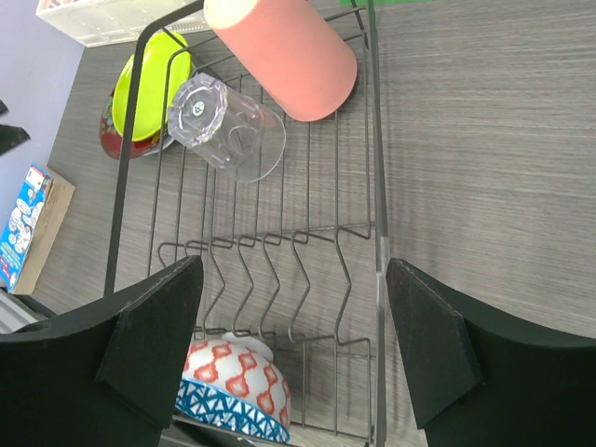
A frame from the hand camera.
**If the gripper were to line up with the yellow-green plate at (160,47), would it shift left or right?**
left

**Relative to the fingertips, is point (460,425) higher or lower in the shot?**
lower

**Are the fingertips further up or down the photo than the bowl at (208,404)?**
up

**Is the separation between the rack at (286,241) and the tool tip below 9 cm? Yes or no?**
no

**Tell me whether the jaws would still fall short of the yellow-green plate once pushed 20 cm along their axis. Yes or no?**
yes

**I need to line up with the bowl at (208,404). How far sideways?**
7.5 cm left

